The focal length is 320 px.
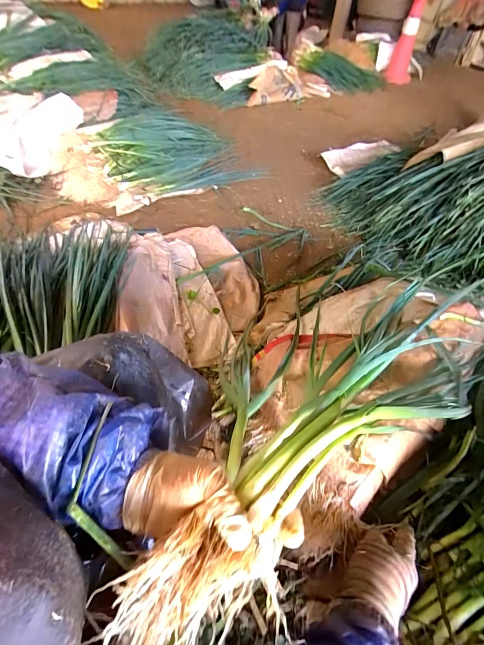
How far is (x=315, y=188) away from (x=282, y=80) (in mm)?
1232

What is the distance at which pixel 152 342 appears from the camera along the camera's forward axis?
458 millimetres

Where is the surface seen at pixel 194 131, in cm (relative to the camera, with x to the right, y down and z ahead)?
(-23.8, -96.1, 161.4)

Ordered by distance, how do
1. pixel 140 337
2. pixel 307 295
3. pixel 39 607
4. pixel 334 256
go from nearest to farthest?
pixel 39 607, pixel 140 337, pixel 307 295, pixel 334 256

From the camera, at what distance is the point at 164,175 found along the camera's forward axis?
1477mm

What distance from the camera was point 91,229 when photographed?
3.749 ft

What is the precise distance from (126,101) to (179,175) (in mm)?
629

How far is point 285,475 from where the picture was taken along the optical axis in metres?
0.274

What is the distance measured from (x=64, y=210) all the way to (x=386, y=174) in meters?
1.306

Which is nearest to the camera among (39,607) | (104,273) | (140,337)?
(39,607)

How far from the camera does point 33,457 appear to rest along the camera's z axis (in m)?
0.271

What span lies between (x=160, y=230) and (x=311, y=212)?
63.1 cm

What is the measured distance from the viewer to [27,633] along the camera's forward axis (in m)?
0.186

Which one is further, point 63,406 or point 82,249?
point 82,249

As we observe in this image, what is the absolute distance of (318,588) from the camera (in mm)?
480

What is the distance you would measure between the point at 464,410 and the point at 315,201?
1148 millimetres

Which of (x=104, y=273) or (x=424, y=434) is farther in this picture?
(x=104, y=273)

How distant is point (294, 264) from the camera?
1.145m

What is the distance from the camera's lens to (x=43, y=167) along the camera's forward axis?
1355 millimetres

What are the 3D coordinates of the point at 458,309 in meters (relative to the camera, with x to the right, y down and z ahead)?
(0.450, -0.028, 0.666)

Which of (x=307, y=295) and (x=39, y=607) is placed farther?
(x=307, y=295)

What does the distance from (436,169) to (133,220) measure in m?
1.123

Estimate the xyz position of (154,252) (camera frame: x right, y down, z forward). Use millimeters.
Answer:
(-292, -235, 1071)
